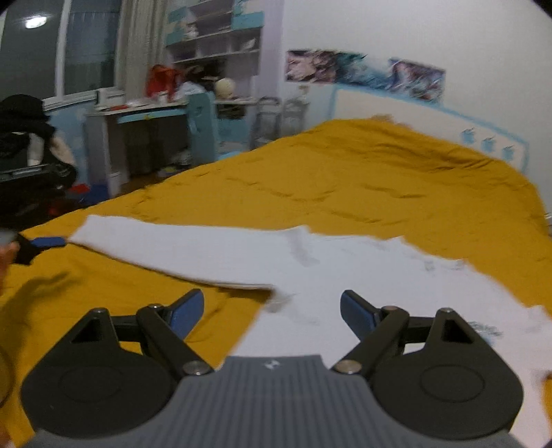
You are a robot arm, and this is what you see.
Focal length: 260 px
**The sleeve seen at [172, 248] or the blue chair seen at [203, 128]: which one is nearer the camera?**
sleeve

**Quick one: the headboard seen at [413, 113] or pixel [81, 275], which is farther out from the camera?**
headboard seen at [413, 113]

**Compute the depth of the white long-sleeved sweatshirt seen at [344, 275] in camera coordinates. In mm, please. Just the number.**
393

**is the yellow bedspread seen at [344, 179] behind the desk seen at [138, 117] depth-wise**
no

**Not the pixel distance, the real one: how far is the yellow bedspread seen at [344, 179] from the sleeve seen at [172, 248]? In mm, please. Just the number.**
648

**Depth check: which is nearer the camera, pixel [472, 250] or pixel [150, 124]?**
pixel [472, 250]

